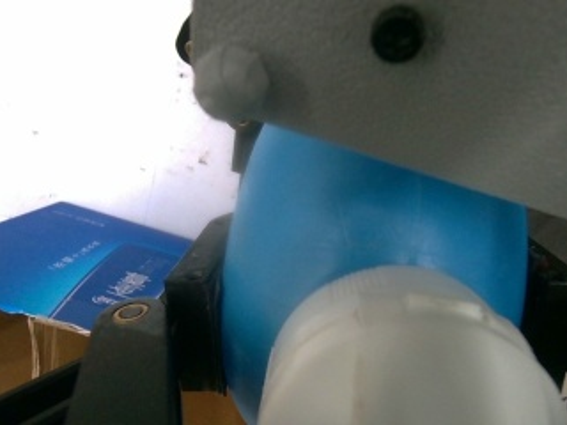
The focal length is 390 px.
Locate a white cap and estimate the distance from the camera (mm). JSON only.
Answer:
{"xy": [403, 346], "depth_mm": 49}

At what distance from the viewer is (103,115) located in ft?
1.19

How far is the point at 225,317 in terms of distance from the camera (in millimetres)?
79

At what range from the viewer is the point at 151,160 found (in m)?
0.37

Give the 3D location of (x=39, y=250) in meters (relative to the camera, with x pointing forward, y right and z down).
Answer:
(0.299, -0.179, 0.028)

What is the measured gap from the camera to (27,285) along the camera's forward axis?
0.845ft

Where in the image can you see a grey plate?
(473, 80)

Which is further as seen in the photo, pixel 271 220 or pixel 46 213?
pixel 46 213

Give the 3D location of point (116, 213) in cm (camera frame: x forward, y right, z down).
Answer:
(38.9, -16.2, 0.1)

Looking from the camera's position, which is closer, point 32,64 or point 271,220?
point 271,220

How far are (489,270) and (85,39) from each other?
14.94 inches

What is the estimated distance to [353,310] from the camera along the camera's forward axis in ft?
0.18

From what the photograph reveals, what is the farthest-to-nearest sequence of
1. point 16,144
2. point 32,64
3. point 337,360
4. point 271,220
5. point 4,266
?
point 16,144
point 32,64
point 4,266
point 271,220
point 337,360

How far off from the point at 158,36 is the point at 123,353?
1.093ft

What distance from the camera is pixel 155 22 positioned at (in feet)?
1.09

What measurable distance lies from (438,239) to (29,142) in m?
0.41

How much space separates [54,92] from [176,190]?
0.443ft

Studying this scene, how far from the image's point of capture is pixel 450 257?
66 millimetres

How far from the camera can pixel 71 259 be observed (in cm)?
30.0
